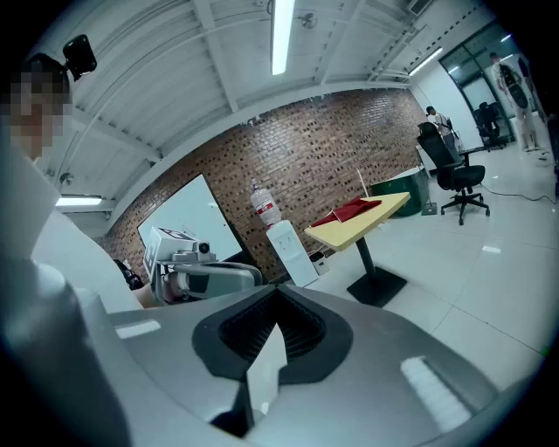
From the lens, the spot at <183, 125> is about 155.6 centimeters away.
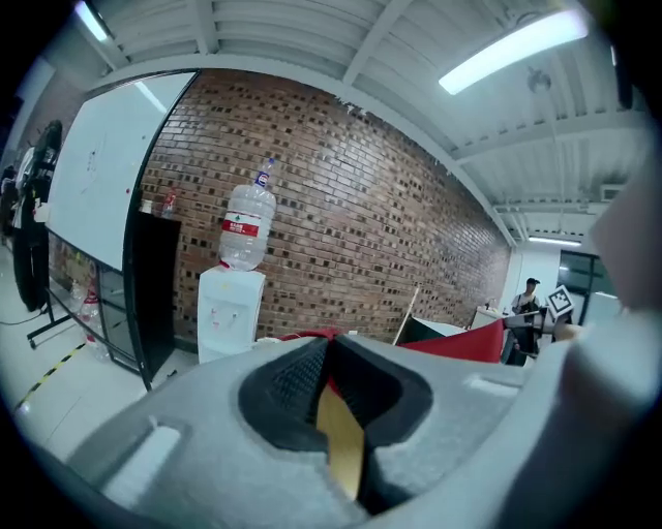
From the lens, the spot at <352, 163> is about 114.6 centimeters away.
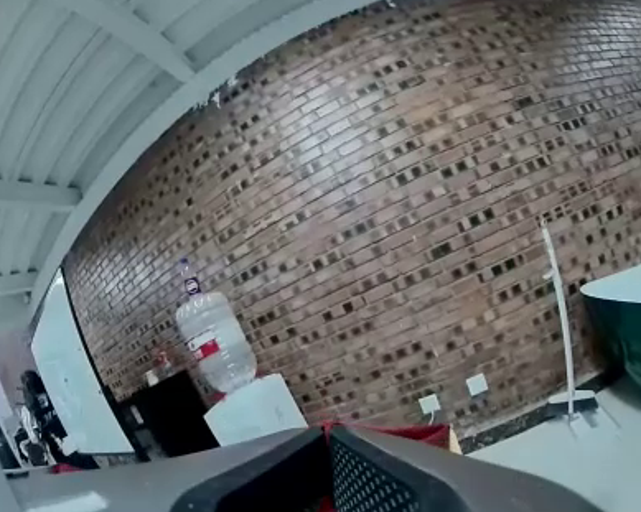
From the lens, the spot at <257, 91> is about 129.2 centimeters away.
